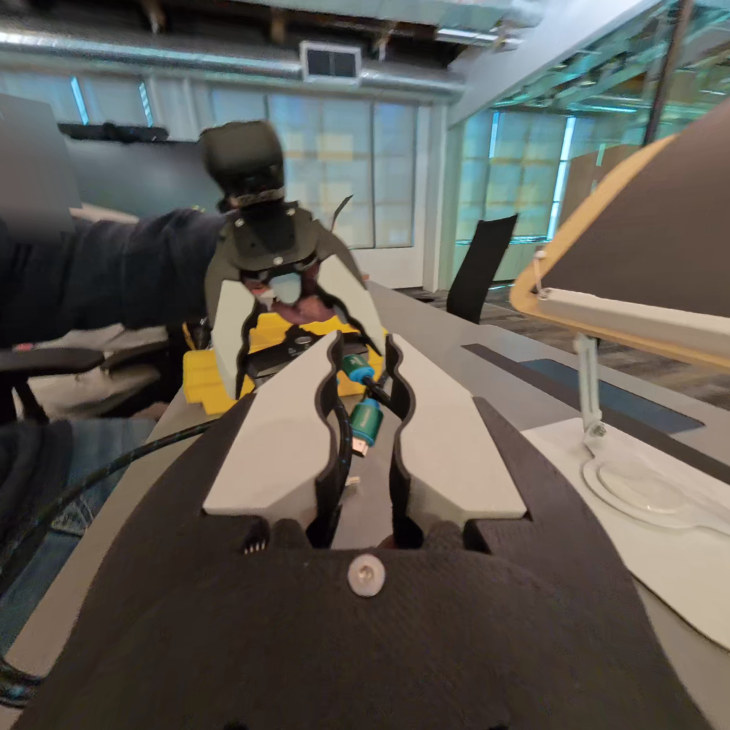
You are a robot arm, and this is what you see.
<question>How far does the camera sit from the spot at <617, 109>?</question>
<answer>461.0 centimetres</answer>
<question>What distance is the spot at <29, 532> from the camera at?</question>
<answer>26.5 centimetres</answer>
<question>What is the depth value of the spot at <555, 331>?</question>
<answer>304.6 centimetres</answer>
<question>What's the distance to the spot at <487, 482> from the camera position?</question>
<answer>6.9 centimetres</answer>
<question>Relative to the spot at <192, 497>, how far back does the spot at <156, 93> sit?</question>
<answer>350.6 centimetres</answer>
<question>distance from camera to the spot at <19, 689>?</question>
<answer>17.4 centimetres</answer>
